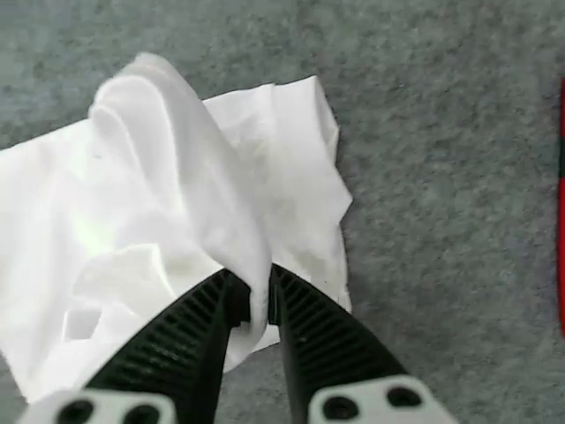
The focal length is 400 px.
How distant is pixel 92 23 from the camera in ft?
0.594

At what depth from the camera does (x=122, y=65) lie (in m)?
0.186

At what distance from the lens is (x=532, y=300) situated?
22.4 cm

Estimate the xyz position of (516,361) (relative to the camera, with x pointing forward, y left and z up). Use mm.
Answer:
(231, -139, -88)

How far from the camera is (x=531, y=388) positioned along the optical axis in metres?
0.236

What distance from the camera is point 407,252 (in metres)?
0.213

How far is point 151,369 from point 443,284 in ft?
0.585

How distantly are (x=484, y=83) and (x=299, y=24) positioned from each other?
0.096 meters

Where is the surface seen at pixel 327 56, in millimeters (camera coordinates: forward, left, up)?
(191, -25, 72)

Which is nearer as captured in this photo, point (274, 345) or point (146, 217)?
point (146, 217)

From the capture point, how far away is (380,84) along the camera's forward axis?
19.6 centimetres

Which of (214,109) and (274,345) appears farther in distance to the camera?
(274,345)

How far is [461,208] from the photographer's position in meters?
0.211

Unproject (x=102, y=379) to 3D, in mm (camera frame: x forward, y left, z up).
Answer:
(80, 34, -34)

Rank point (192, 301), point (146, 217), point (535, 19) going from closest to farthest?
1. point (192, 301)
2. point (146, 217)
3. point (535, 19)

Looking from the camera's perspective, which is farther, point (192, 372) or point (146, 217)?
point (146, 217)

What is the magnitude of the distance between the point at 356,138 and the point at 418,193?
4.4cm

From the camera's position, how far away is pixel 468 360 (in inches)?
8.96

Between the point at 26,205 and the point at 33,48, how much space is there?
7.2 cm

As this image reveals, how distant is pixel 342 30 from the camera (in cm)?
19.0

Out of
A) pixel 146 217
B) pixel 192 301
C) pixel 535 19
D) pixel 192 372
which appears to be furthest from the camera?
pixel 535 19

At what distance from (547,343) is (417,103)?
159mm

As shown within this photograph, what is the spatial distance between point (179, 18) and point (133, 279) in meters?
0.119
